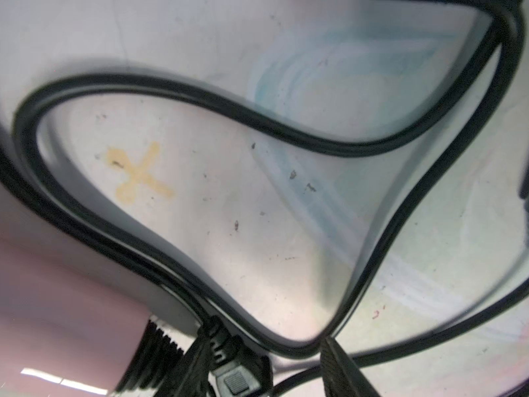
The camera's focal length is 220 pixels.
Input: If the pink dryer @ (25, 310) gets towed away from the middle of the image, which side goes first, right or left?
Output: left
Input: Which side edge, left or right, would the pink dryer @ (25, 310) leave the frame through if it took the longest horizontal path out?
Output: right
